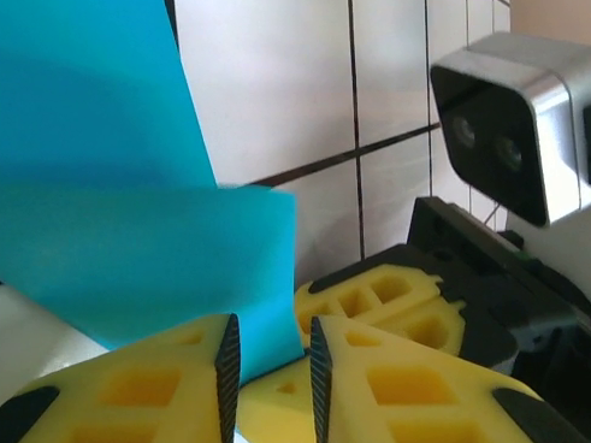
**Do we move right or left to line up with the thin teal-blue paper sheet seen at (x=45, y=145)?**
My answer: left.

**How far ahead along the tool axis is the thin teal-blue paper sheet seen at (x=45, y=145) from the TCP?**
0.4 in in the pointing direction.

